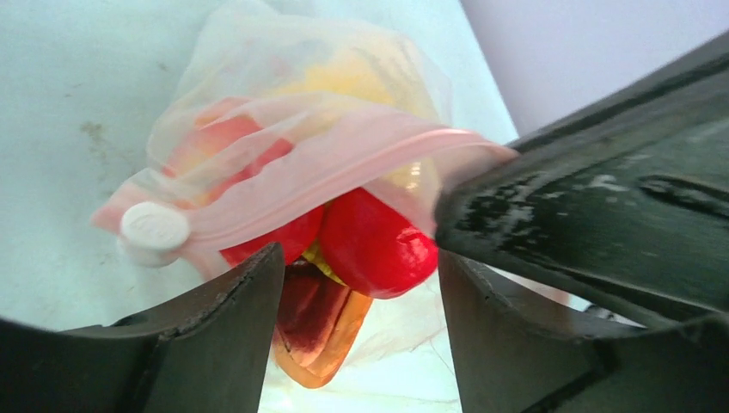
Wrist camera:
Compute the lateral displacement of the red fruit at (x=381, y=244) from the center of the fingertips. 0.9 cm right
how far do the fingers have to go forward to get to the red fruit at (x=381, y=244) 1.1 cm
